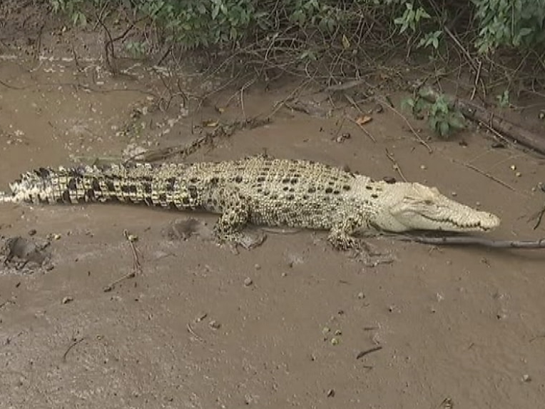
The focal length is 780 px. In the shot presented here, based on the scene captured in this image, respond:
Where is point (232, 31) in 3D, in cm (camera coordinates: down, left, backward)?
(-139, 32, -621)

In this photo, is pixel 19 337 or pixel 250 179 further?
pixel 250 179

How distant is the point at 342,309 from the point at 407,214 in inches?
36.5

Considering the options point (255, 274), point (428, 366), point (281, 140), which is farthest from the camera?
point (281, 140)

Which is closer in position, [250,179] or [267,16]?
[250,179]

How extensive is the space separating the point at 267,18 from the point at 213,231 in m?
2.39

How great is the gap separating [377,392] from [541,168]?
2456mm

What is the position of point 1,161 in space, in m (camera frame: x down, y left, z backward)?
(-0.32, 2.05, -5.86)

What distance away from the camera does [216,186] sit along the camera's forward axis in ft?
16.8

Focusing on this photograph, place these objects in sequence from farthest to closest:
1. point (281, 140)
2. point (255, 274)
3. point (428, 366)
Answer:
1. point (281, 140)
2. point (255, 274)
3. point (428, 366)

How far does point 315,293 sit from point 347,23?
117 inches

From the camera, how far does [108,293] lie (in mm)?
4374

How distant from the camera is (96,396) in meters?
3.72

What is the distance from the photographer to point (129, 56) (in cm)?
711

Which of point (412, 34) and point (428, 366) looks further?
point (412, 34)

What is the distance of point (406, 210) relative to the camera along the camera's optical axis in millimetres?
4786

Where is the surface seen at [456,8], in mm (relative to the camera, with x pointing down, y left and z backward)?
(-1588, -1492, -6290)

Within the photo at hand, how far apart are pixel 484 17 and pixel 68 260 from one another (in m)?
3.31

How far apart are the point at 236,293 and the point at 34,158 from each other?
2401 millimetres

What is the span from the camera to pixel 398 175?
5419 mm

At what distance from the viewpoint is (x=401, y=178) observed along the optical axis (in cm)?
538

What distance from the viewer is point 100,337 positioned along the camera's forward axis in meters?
4.06

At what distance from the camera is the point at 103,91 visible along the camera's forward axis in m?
6.71
